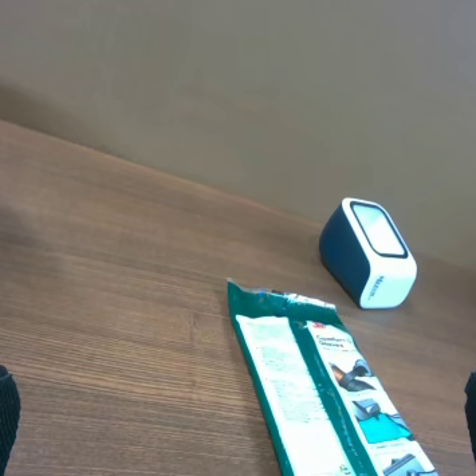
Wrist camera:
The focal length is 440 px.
State the lateral offset of the green packet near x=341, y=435 with respect to the gripper tips. A rough figure will do.

70 millimetres to the right.

How far must you still advance to be level with the green packet? A rough figure will do.

149 millimetres.

In the wrist camera image, does the gripper need to move up or down to point straight at the green packet?

Down.

